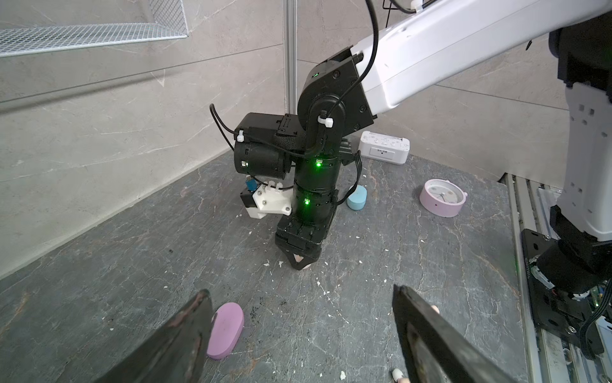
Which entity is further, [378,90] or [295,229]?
[295,229]

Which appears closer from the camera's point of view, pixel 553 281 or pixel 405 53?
pixel 405 53

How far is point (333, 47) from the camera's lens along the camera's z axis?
2.316ft

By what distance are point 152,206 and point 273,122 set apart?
14.94 inches

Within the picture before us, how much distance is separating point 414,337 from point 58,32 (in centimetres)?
52.5

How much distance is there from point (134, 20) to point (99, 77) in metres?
0.119

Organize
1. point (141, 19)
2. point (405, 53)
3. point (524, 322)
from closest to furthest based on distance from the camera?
point (405, 53)
point (524, 322)
point (141, 19)

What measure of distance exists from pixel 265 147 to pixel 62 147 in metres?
0.405

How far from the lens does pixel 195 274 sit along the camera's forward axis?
0.357 meters

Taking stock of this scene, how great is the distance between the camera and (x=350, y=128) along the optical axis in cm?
21.8

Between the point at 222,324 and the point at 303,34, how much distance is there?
0.804 meters

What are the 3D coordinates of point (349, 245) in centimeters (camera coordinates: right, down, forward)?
(8.4, 11.3, 40.9)

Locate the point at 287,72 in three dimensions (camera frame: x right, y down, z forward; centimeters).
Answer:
(-6.7, -39.1, 80.9)

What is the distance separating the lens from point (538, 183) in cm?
57.3

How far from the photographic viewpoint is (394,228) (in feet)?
1.459

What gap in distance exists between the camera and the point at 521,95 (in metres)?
0.518

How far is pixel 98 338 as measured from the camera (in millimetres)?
288

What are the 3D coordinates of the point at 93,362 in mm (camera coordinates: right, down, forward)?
(-267, 212, 269)

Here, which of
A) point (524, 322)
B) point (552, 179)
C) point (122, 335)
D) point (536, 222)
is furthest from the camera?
point (552, 179)

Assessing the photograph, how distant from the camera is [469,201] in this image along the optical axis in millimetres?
514

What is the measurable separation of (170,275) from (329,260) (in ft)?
0.886

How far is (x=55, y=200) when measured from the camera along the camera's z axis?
39.0 cm

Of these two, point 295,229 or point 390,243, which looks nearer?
point 295,229
